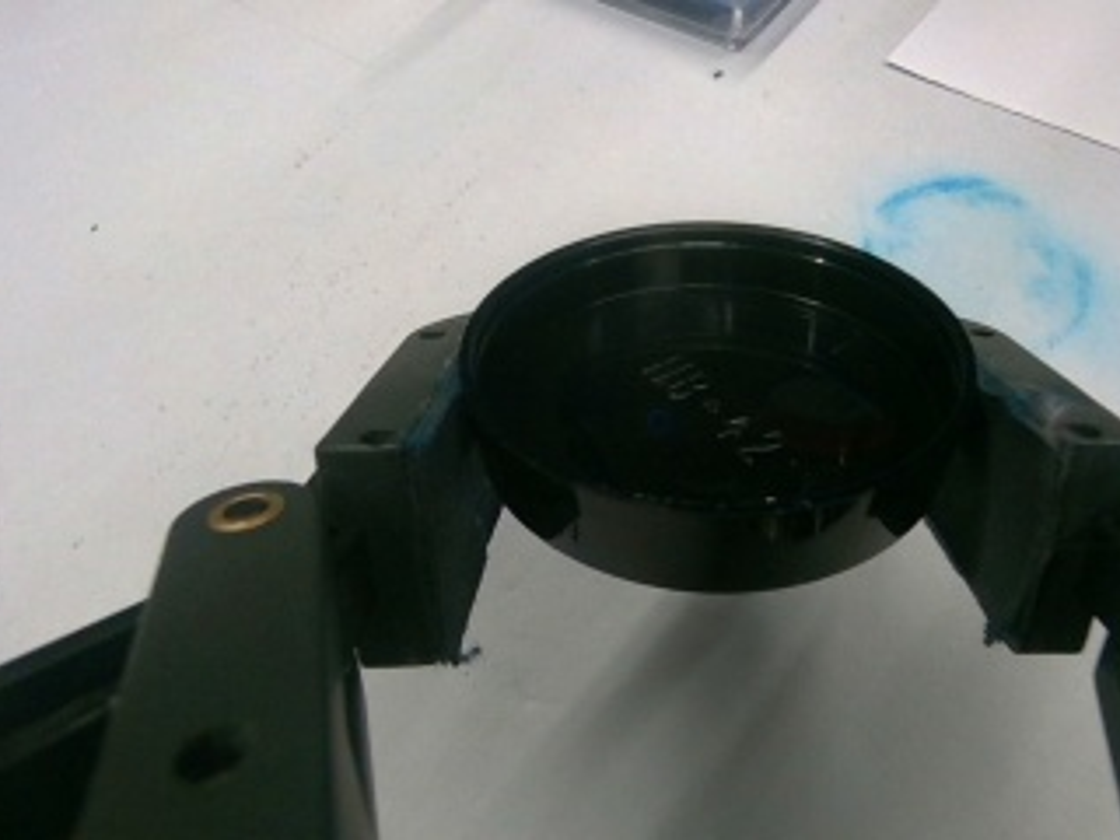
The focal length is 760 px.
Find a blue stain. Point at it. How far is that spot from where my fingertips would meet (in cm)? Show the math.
Where the fingertips would meet: at (695, 387), depth: about 10.8 cm
Blue stain: at (957, 225), depth: about 16.3 cm
Ahead = object depth - fingertip depth = 16.3 - 10.8 = 5.5 cm
Right of the fingertips: about 5.9 cm
Down from the fingertips: about -3.7 cm
Straight-line distance = sqrt(ahead^2 + right^2 + down^2) = sqrt(5.5^2 + 5.9^2 + (-3.7)^2) = 8.9 cm
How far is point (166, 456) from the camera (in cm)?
16.0
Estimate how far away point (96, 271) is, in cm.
18.9
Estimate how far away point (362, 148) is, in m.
0.198
